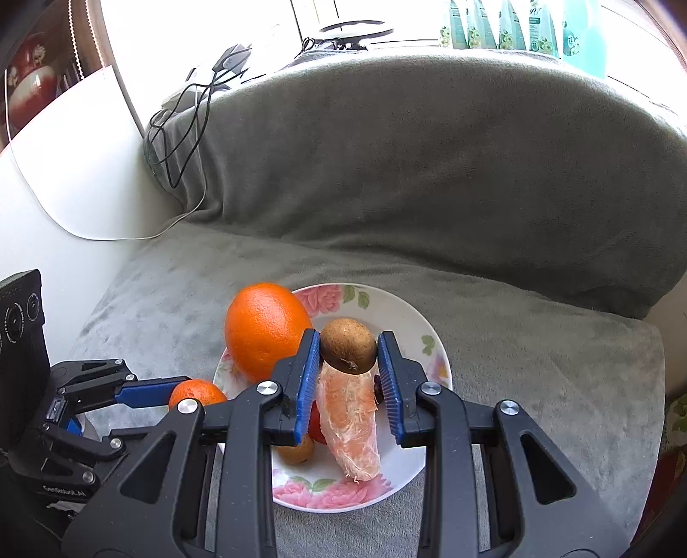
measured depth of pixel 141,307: 310 millimeters
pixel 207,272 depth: 320 millimeters
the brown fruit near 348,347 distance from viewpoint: 116 millimeters
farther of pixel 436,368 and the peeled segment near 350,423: pixel 436,368
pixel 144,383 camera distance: 119 millimeters
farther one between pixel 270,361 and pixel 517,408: pixel 270,361
